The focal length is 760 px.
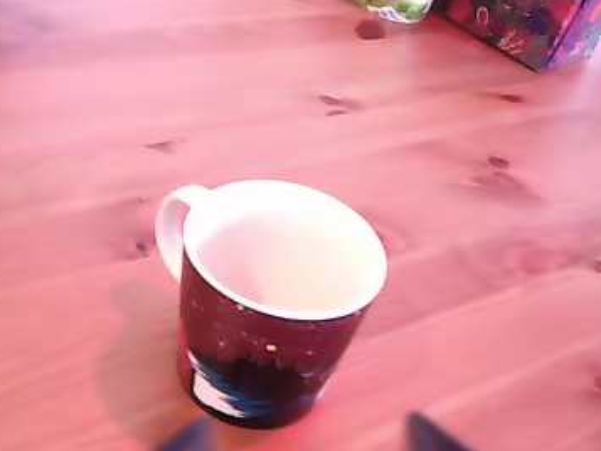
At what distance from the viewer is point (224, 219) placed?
1.067 feet

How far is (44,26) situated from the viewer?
55.9cm

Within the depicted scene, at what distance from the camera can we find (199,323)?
0.295 metres

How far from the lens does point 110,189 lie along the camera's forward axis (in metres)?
0.432

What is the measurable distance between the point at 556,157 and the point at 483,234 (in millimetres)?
136

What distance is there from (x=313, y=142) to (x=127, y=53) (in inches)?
6.13

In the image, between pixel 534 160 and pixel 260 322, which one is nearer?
pixel 260 322

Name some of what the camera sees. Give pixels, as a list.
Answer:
- coffee cup (271, 302)

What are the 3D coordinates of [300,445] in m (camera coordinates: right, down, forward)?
(0.000, 0.096, 0.325)

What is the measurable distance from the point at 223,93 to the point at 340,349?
0.289 meters

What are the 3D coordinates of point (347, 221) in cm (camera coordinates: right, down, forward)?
(2.0, -0.2, 32.6)

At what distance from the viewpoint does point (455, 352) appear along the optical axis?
39.1cm

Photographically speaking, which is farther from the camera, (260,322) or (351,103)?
(351,103)

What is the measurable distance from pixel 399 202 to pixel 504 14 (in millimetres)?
299

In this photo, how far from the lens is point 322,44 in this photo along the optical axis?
25.25 inches

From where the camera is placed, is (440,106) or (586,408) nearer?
(586,408)

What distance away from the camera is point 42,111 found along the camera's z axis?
1.560 feet

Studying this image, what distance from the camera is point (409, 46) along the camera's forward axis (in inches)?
26.66
